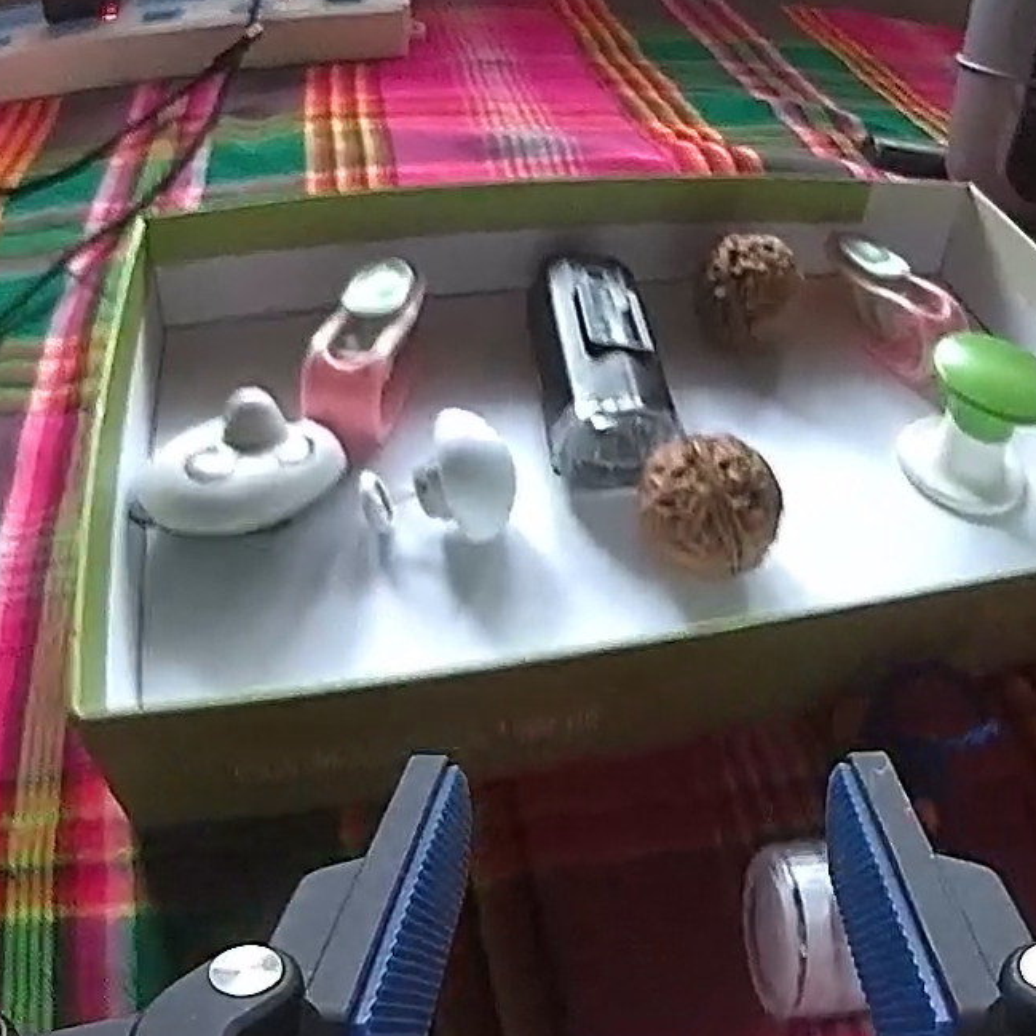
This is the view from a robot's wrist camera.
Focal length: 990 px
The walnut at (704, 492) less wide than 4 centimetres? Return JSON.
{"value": true}
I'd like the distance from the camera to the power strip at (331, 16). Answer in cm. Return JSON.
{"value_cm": 36}
